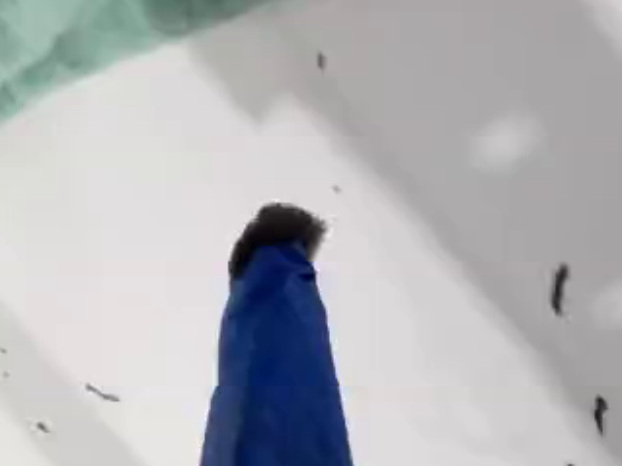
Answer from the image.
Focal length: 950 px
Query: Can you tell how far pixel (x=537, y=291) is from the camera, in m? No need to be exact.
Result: 0.23 meters
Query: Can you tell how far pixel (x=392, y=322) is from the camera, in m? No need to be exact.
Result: 0.24 meters
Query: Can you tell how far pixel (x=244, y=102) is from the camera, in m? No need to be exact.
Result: 0.23 meters
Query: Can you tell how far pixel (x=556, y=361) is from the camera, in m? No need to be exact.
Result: 0.23 meters
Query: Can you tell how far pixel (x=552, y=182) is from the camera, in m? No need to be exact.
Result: 0.21 meters
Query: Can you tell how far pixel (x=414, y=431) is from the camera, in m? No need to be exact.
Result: 0.26 meters
